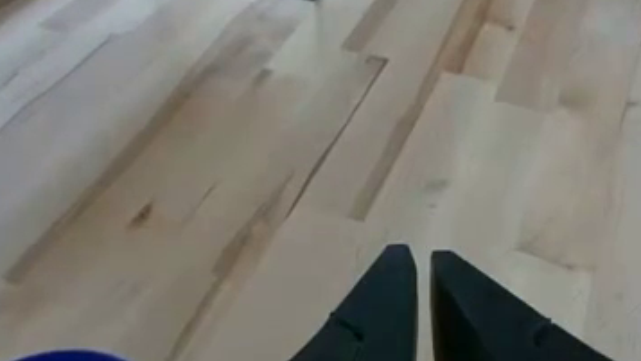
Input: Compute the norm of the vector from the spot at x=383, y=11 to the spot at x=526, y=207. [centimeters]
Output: Around 23.9 centimetres.
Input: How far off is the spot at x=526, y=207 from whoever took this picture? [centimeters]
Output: Looks like 34.7 centimetres.
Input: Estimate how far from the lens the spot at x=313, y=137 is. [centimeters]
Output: Estimated at 39.8 centimetres.
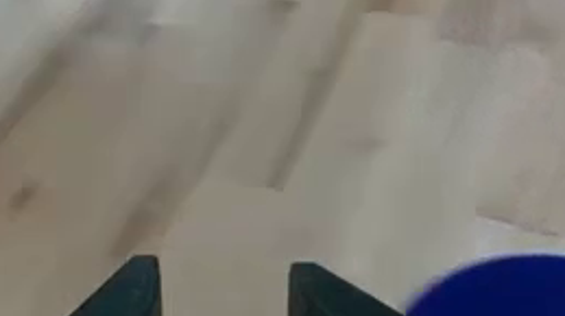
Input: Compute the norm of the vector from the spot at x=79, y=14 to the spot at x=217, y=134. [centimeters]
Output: Around 15.6 centimetres.
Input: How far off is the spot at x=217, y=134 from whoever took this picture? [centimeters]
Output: Looks like 38.4 centimetres.
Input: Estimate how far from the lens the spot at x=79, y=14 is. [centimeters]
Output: Estimated at 46.7 centimetres.
